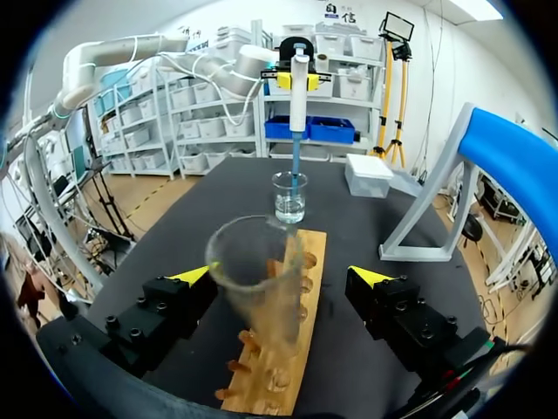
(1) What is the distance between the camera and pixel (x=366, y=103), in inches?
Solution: About 53.6 in
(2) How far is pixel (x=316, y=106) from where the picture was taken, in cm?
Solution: About 195.3 cm
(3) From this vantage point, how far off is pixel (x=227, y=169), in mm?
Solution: About 584 mm
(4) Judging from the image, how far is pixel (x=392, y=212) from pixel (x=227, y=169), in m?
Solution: About 0.505 m
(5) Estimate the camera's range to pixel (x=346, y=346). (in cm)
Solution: About 16.1 cm
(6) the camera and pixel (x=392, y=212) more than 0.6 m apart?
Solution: No
